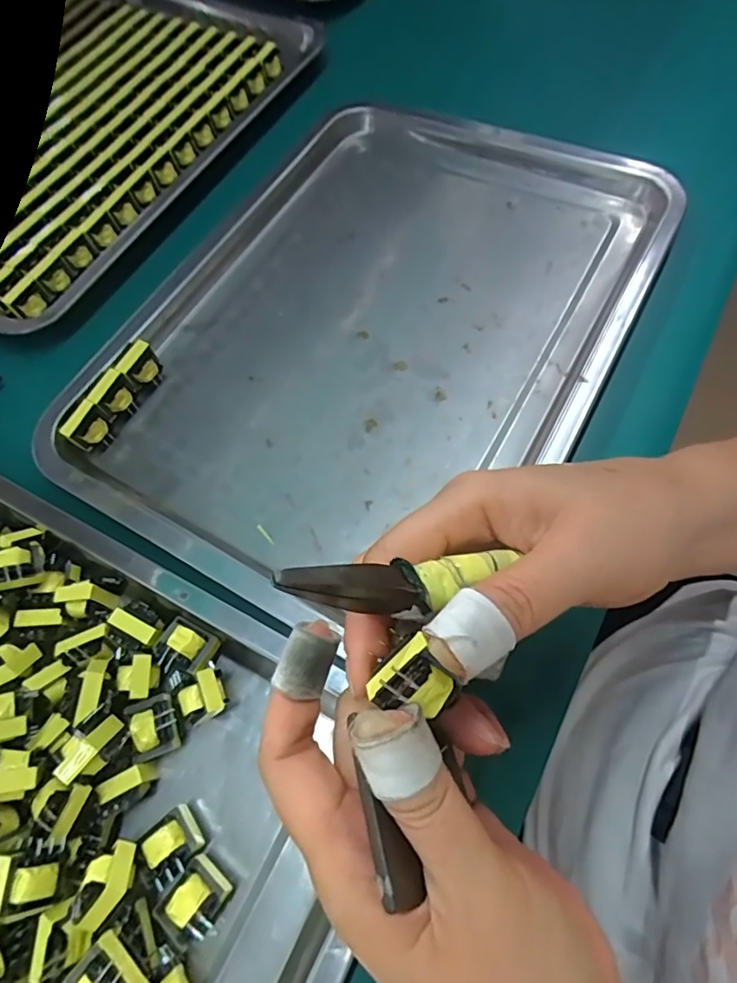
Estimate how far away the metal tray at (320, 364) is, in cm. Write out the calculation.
Edge pixels: (212, 581), (635, 159)
Physical span ~ 38.6 cm
Span in pixels = sqrt((635 - 212)**2 + (581 - 159)**2) = 598 px
Focal length ~ 510 px
Depth = focal length * physical span / span in pixels = 510 * 38.6 / 598 = 32.9 cm
